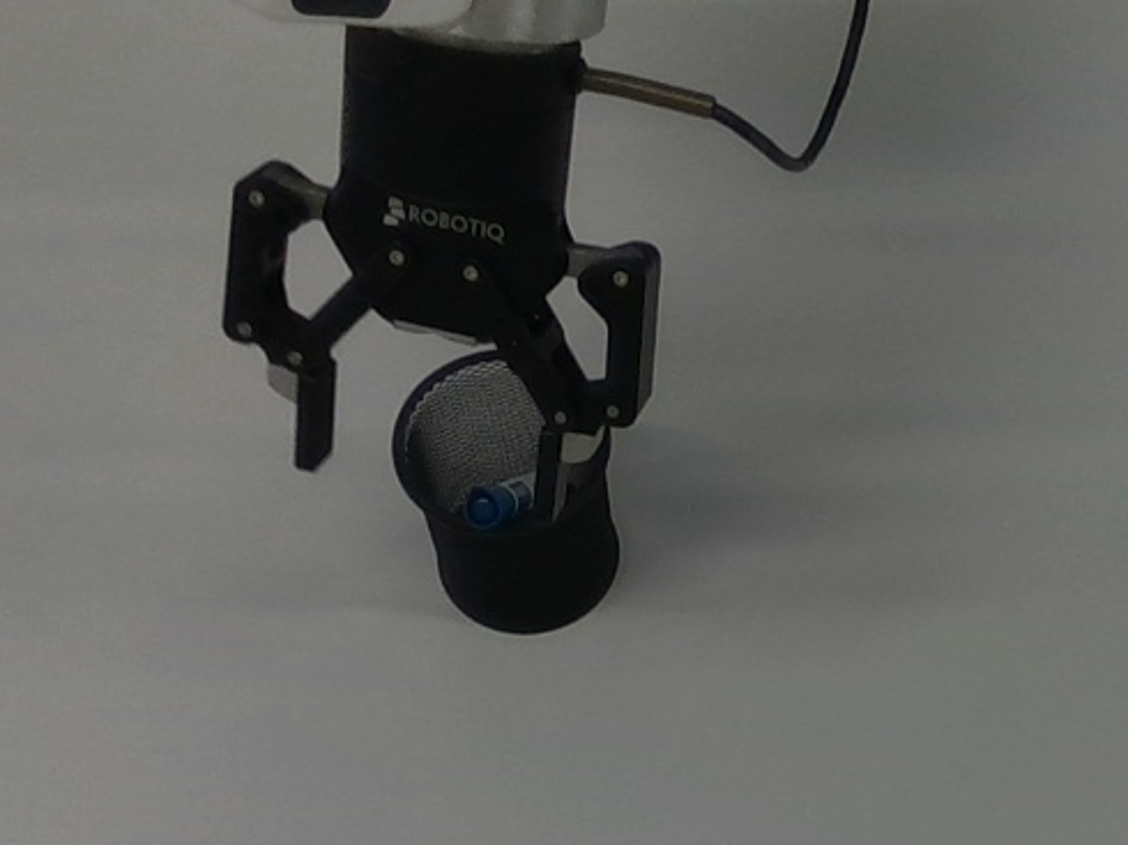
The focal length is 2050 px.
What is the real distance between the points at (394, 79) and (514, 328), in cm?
9.1
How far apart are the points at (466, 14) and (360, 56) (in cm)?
4.6
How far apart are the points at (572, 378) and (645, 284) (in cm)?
4.8
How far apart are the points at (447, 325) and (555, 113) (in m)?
0.085
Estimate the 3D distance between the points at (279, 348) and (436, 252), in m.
0.073
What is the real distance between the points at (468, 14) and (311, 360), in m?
0.147
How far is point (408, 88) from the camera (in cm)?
63.9
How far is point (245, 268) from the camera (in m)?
0.699
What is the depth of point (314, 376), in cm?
72.0
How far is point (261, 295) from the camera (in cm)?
70.3
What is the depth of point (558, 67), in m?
0.650
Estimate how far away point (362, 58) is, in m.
0.645
